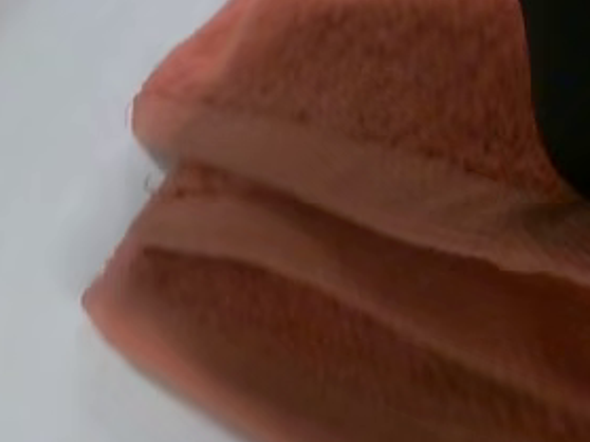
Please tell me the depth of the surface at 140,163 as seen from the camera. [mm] Estimated at 267 mm.
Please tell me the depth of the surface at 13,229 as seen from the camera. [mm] Estimated at 300 mm.
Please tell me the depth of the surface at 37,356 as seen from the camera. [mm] Estimated at 239 mm.
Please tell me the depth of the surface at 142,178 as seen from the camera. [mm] Estimated at 261 mm.
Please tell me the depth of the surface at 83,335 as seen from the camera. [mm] Estimated at 231 mm.
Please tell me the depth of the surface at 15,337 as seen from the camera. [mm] Estimated at 253 mm.
